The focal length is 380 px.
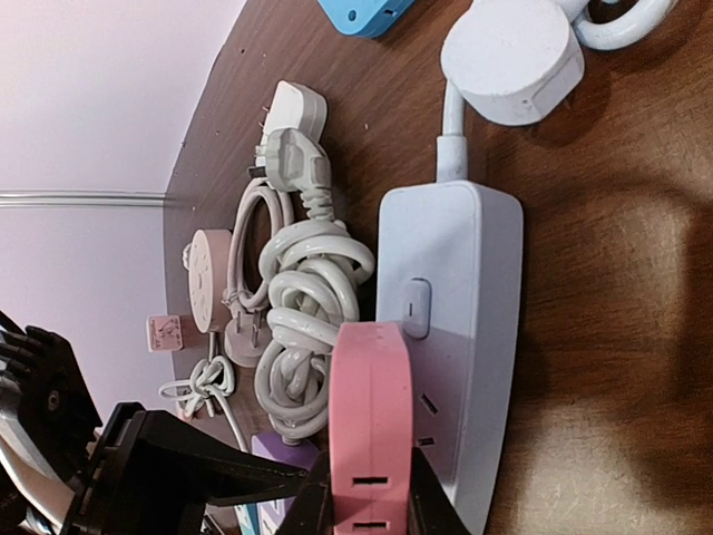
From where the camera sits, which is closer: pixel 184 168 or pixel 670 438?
pixel 670 438

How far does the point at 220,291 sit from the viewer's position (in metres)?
0.316

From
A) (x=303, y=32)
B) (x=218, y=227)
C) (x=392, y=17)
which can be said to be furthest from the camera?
(x=218, y=227)

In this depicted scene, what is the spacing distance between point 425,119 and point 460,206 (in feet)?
0.213

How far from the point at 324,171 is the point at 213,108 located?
1.124 ft

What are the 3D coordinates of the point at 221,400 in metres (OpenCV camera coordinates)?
(-0.144, 0.138, 0.352)

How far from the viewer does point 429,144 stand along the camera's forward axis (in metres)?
0.147

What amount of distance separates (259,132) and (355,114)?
0.142 metres

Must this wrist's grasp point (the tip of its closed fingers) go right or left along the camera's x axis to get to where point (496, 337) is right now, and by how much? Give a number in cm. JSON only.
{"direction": "right", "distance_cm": 3.7}

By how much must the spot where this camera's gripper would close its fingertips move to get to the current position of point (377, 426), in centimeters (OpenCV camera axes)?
(0.1, -2.2, -2.0)

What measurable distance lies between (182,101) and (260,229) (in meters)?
0.415

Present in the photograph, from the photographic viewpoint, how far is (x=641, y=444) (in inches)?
3.11

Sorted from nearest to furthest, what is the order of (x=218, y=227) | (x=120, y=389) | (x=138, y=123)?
(x=218, y=227)
(x=138, y=123)
(x=120, y=389)

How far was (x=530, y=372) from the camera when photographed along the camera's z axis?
11.2 cm

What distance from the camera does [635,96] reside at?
0.263 ft

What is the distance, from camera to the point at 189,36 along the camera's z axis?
41.4 cm

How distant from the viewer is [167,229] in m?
0.736

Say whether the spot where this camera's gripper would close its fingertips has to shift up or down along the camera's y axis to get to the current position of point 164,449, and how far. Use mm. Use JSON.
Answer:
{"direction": "down", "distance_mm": 26}

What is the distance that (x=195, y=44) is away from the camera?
0.431 m

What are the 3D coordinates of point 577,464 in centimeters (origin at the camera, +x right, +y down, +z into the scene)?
(6.8, 6.3, 9.5)

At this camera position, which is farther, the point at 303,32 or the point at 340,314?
the point at 303,32

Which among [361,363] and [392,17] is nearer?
[361,363]

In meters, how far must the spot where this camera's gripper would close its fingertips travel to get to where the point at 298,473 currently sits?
0.066

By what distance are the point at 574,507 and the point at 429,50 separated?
18.4 cm

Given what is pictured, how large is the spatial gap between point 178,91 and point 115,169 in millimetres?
299

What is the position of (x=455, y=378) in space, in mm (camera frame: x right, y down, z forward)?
(26, 32, 101)

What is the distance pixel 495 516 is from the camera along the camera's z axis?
118mm
